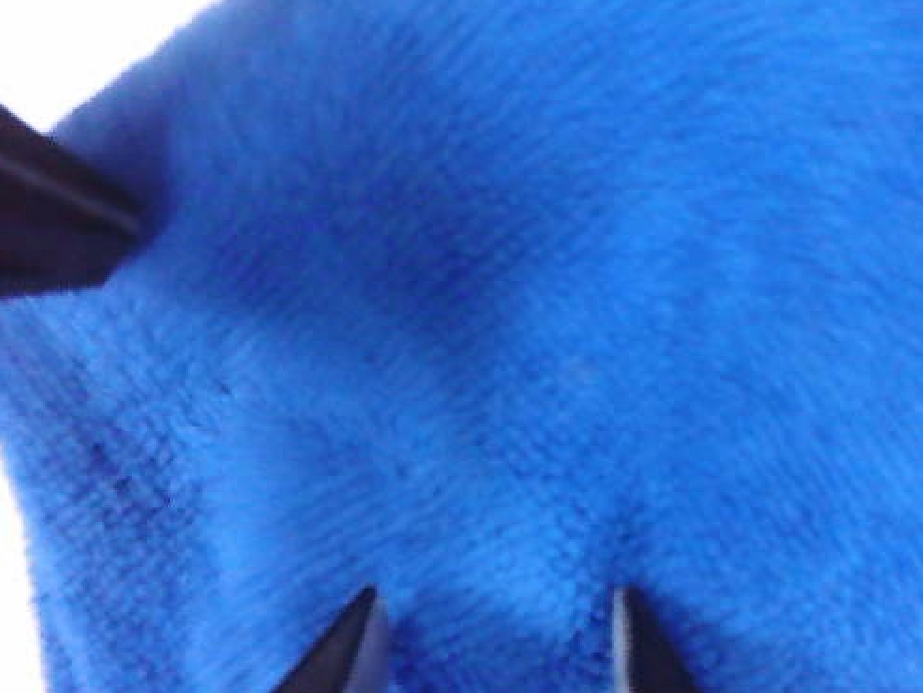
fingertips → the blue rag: 4.7 cm
